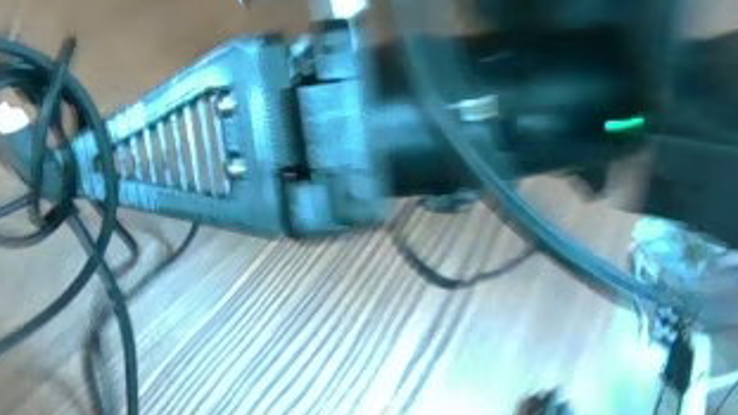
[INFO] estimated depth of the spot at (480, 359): 550 millimetres.
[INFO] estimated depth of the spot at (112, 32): 455 millimetres.
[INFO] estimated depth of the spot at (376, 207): 226 millimetres.
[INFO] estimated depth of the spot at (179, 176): 243 millimetres.
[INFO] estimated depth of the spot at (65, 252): 374 millimetres.
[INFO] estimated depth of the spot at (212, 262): 431 millimetres.
